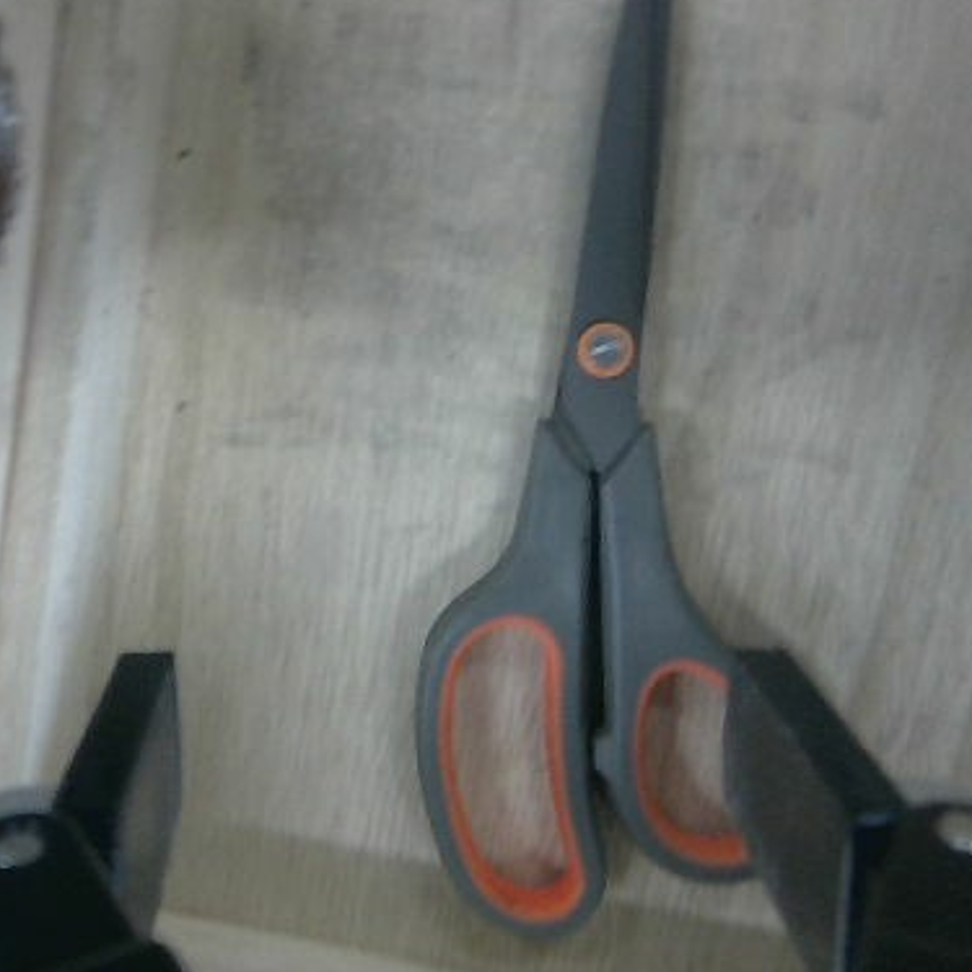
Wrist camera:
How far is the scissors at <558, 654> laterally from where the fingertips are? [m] 0.025m to the right, more or less.
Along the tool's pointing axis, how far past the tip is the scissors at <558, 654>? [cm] It's 5.9cm.
